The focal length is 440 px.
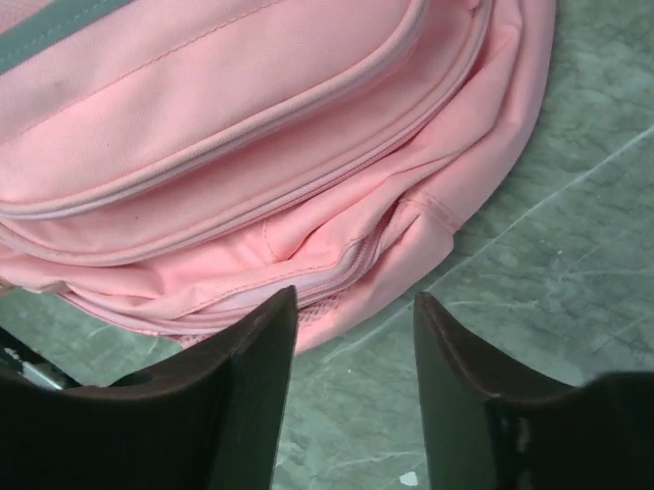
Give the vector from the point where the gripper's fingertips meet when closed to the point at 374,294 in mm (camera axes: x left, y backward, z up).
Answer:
(-13, -55, -5)

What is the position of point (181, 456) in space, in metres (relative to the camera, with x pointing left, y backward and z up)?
(0.020, -0.064, -0.029)

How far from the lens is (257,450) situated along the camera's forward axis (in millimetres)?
102

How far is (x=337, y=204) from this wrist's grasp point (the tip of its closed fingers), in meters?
0.061

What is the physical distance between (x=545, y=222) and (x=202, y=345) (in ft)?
0.597

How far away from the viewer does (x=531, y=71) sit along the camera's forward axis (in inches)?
7.89

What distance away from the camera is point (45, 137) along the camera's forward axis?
0.579ft

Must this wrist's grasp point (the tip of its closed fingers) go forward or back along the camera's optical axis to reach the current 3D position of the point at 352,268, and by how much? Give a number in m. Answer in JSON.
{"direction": "forward", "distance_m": 0.042}

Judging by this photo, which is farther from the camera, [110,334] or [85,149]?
[110,334]

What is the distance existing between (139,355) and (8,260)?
0.095 m

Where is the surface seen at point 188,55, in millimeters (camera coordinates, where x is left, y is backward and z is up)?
(49, -163, 68)

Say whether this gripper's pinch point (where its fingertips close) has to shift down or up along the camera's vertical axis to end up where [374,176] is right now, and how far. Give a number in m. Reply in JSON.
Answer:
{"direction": "up", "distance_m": 0.049}

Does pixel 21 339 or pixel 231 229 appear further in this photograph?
pixel 21 339

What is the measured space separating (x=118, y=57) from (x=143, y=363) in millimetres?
190

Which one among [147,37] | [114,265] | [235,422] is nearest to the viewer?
[235,422]

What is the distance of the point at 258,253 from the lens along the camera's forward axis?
0.210 m

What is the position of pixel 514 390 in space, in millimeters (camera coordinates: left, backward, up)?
(-28, -65, -22)

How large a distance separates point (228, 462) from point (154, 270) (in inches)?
6.17

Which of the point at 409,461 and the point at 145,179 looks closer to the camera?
the point at 145,179

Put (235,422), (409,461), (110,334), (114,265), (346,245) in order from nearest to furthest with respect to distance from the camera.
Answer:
(235,422), (346,245), (114,265), (409,461), (110,334)

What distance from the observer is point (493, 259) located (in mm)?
223

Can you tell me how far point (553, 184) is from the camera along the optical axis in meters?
0.212

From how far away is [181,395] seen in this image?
6.5 cm

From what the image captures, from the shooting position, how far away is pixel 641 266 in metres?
0.203

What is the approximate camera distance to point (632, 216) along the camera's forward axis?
0.203 m

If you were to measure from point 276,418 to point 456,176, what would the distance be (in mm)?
134

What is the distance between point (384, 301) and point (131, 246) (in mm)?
117
